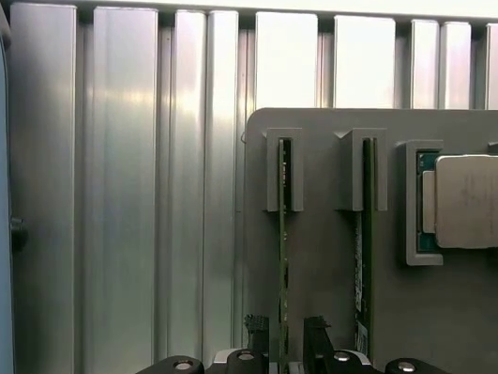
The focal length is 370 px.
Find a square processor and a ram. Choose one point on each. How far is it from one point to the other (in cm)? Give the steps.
Square processor: at (475, 199), depth ≈ 16.8 cm
Ram: at (282, 237), depth ≈ 15.8 cm
Offset across the image ≈ 9.1 cm
Depth offset = 16.8 - 15.8 = 1.0 cm
Total distance = √(offset across the image² + depth offset²) = √(9.1² + 1.0²) = 9.2 cm
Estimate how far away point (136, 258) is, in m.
0.183
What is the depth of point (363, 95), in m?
0.186
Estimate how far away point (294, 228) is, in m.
0.179
